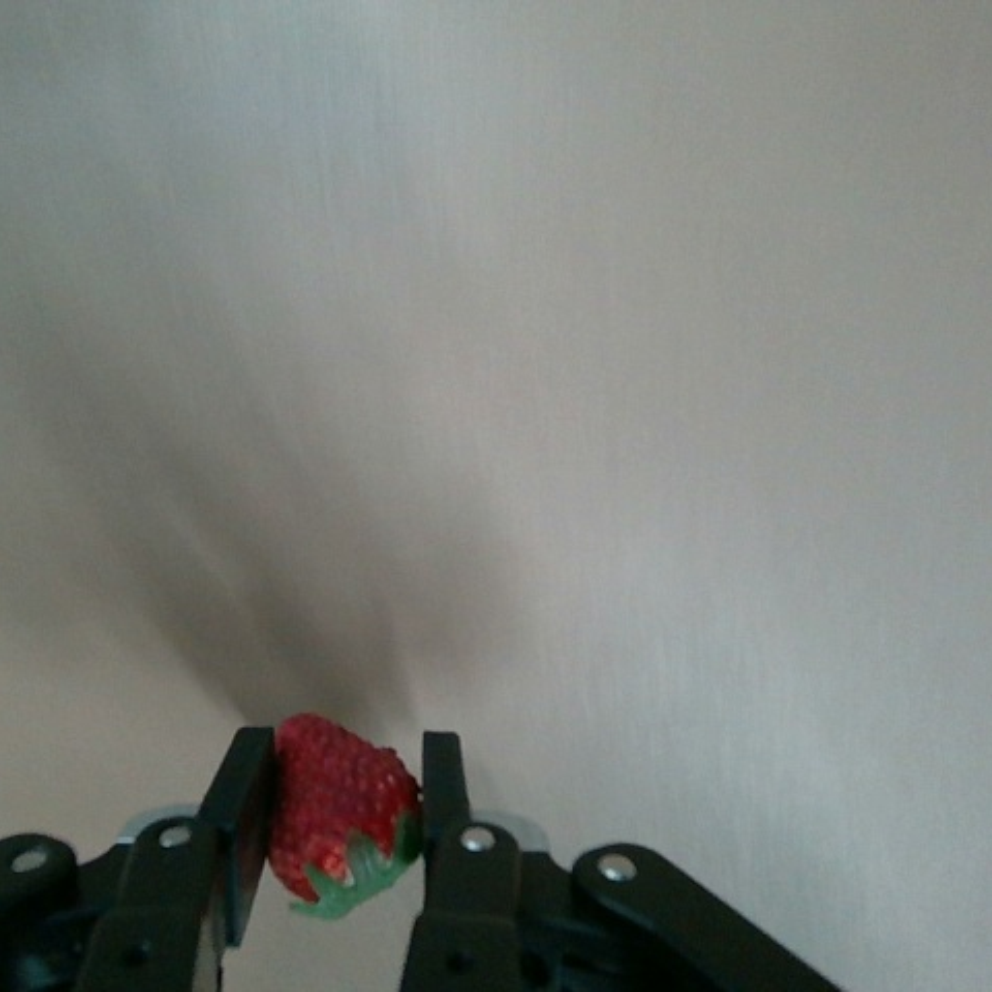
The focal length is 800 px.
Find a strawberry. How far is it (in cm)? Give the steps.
Position in the image: (346, 825)
Endpoints: (341, 913), (351, 734)
Apparent size = √((351 - 341)² + (913 - 734)²) = 179 px
Physical size ≈ 3.0 cm
Distance from the camera = focal length × physical size / apparent size = 800 × 3.0 / 179 = 13.4 cm
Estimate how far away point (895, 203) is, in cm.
16.0
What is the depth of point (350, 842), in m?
0.129
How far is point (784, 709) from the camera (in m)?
0.173
